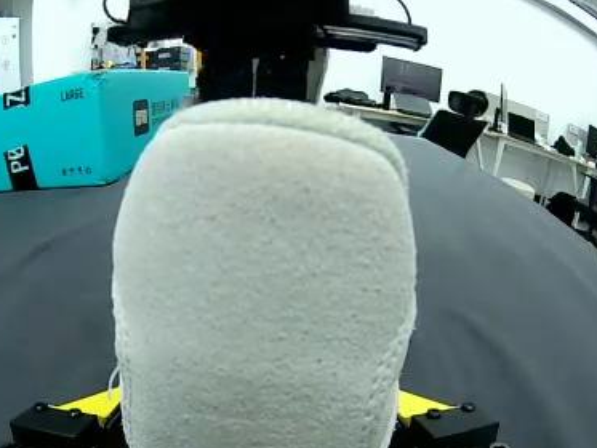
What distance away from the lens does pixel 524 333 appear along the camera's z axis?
0.594ft

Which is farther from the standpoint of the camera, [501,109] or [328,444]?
[501,109]

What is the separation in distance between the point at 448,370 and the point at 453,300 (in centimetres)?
7.1

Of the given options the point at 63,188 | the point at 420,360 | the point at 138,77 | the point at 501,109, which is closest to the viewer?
the point at 420,360

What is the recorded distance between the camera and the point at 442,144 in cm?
226.2

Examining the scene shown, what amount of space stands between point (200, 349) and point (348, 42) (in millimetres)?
135

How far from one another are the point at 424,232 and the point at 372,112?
2.511 metres

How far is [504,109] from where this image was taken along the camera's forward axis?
274.2 centimetres

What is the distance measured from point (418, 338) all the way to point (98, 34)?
3.943 meters

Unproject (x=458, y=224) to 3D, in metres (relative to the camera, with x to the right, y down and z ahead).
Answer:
(0.178, -0.003, 0.347)

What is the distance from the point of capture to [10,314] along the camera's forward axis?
153 mm

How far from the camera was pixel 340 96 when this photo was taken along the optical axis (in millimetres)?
2733

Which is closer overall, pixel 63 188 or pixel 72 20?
pixel 63 188

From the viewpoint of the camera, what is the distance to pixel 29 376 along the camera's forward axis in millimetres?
116

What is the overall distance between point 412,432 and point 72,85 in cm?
46.7

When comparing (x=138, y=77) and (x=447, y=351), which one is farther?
(x=138, y=77)

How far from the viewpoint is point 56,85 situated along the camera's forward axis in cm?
32.9

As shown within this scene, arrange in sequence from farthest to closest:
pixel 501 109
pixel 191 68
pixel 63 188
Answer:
pixel 501 109 > pixel 191 68 > pixel 63 188

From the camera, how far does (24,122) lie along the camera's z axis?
0.343 m

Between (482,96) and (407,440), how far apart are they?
2.501m

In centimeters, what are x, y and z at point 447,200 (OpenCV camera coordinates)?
(19.8, -3.4, 41.9)

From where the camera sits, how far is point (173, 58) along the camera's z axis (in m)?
2.469

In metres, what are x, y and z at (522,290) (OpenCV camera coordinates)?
(0.187, 0.048, 0.230)
